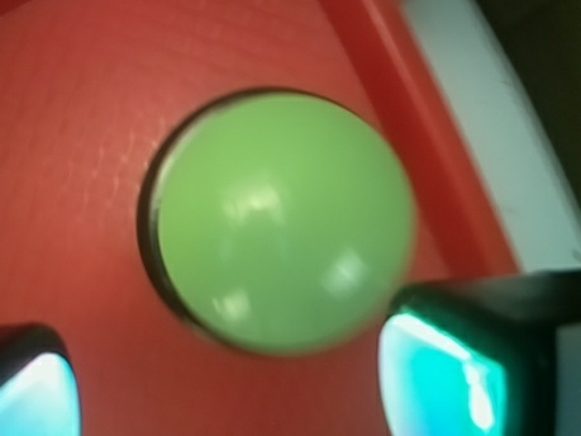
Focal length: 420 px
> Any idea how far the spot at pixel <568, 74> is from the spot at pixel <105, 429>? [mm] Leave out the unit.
218
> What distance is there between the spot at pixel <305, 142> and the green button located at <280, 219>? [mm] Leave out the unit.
22
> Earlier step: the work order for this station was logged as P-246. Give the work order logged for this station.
P-246
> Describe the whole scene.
A shiny green dome with a dark rim, which looks like a push button, sits on a red surface. The gripper's two dark fingertips, with glowing blue-green faces, show at the bottom corners. A pale strip and a dark area are visible at the upper right.
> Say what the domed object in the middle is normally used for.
Pressing, as a push button
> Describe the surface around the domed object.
It is a red surface with a raised red edge along the right side.
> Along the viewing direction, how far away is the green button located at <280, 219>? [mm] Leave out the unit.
113
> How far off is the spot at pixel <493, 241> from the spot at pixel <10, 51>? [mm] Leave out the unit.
179
